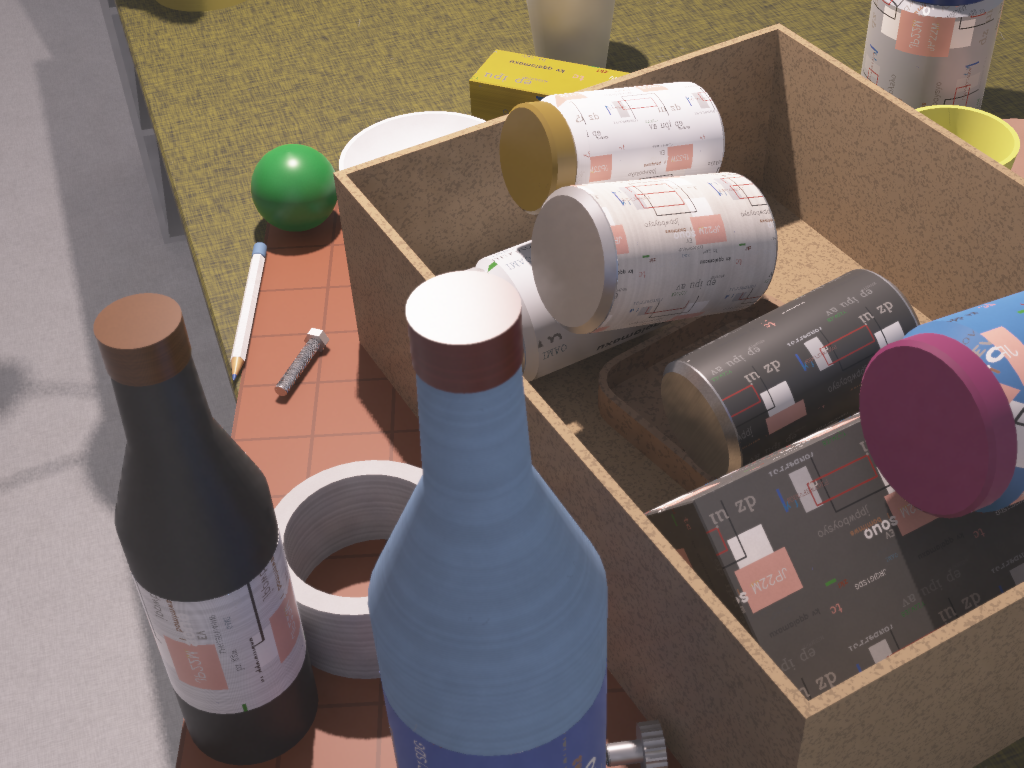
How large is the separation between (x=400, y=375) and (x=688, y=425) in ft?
0.565

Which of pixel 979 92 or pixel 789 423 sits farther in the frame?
pixel 979 92

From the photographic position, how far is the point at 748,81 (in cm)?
83.5

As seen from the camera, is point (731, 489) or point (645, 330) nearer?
point (731, 489)

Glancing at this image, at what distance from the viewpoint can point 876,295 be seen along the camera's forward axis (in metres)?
0.671

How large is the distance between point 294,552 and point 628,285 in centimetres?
20.6

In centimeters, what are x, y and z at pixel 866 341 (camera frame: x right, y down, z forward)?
(17.4, -2.1, 66.1)

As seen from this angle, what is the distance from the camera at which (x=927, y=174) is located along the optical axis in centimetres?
75.0

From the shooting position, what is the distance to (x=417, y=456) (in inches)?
28.82

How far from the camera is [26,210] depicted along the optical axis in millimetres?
2392

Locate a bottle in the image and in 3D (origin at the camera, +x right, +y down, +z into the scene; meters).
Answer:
[203, 546], at (-0.115, 0.061, 0.501)

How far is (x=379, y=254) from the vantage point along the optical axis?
704 mm

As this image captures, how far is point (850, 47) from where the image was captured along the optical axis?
1041mm

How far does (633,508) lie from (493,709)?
150mm

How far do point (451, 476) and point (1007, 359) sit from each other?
251 millimetres

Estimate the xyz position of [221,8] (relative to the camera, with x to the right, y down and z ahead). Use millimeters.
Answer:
(-245, -316, 1133)

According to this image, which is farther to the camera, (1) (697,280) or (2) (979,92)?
(2) (979,92)

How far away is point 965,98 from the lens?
2.980 ft

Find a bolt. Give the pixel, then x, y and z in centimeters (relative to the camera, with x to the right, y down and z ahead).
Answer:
(640, 748), at (5.5, 15.6, 57.4)
